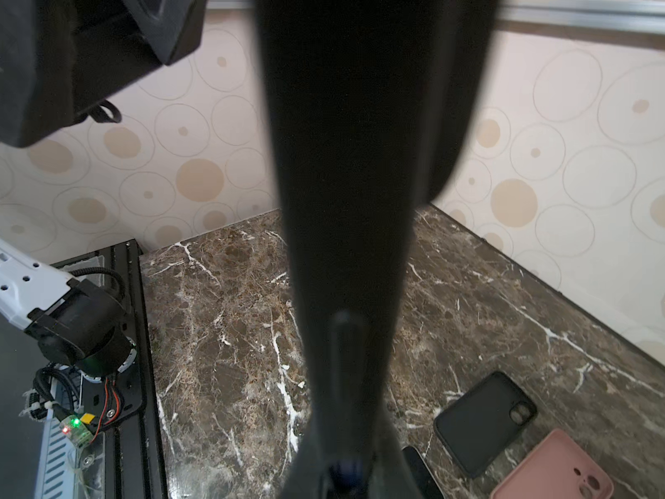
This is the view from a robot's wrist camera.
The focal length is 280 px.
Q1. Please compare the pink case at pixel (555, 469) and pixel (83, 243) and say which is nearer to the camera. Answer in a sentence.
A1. Of the pink case at pixel (555, 469) and pixel (83, 243), the one in front from the camera's view is the pink case at pixel (555, 469).

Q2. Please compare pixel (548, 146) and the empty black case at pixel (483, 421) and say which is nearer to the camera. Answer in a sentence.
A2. Of pixel (548, 146) and the empty black case at pixel (483, 421), the one in front from the camera's view is the empty black case at pixel (483, 421).

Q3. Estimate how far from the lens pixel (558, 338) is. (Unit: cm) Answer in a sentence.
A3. From the lens, pixel (558, 338) is about 47 centimetres away.

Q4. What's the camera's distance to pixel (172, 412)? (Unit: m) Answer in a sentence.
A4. From where the picture was taken, pixel (172, 412) is about 0.42 metres away.

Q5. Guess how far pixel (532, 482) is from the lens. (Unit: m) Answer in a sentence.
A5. The distance between the lens and pixel (532, 482) is 0.34 metres.

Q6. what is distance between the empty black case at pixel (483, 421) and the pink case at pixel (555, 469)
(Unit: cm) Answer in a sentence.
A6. Measured in 3D, the distance from the empty black case at pixel (483, 421) to the pink case at pixel (555, 469) is 9 centimetres.

